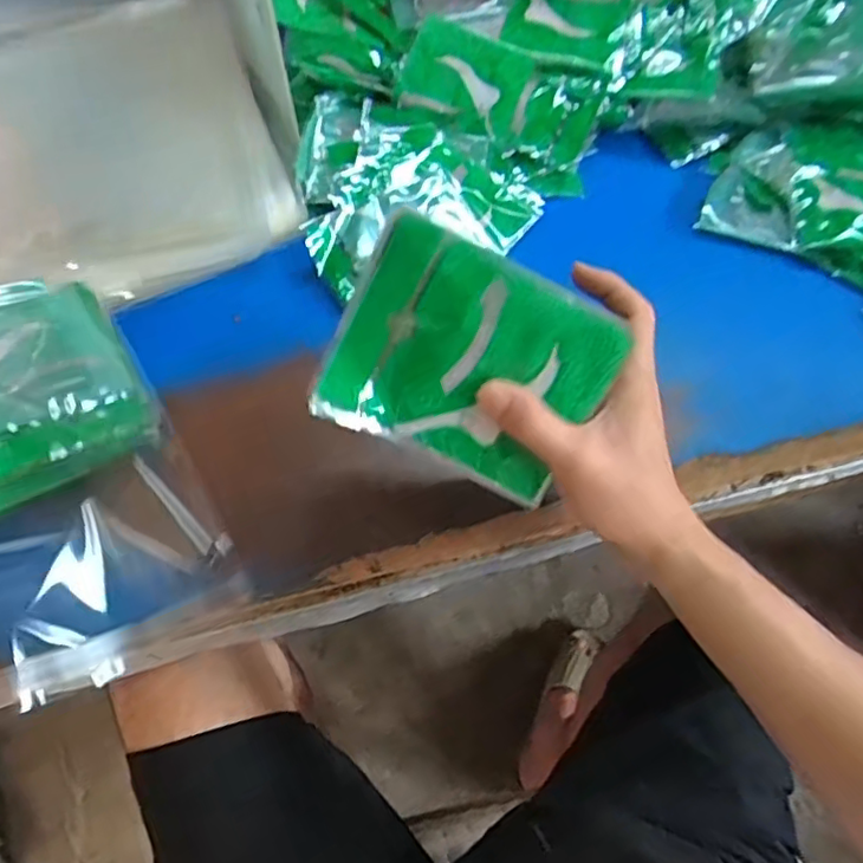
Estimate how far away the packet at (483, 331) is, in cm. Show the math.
Edges: (354, 290), (597, 411)
Actual size ≈ 13.9 cm
Size in the image = √((597 - 354)² + (411 - 290)²) = 271 px
Focal length ≈ 690 px
Depth = focal length × actual size / size in the image = 690 × 13.9 / 271 = 35.4 cm
